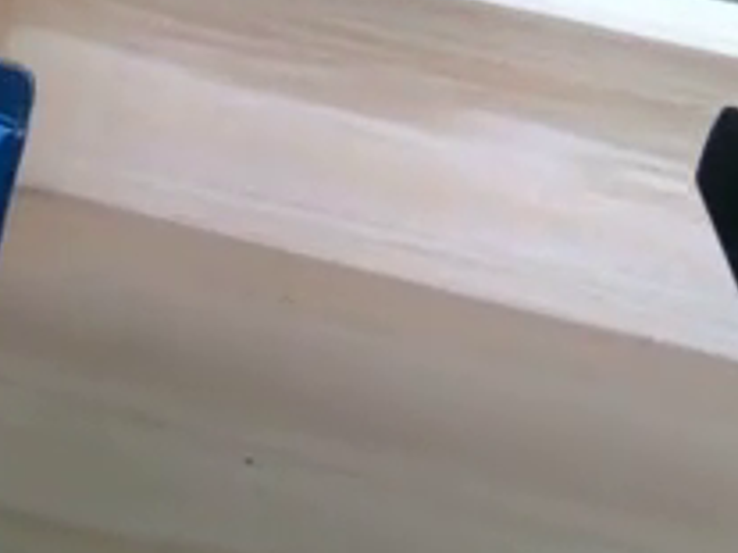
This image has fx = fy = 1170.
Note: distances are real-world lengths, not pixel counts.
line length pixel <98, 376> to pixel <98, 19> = 7 inches
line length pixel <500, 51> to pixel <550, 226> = 3 inches
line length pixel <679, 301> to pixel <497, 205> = 3 inches
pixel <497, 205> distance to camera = 20 inches
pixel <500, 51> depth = 19 inches
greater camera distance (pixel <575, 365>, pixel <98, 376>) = pixel <575, 365>
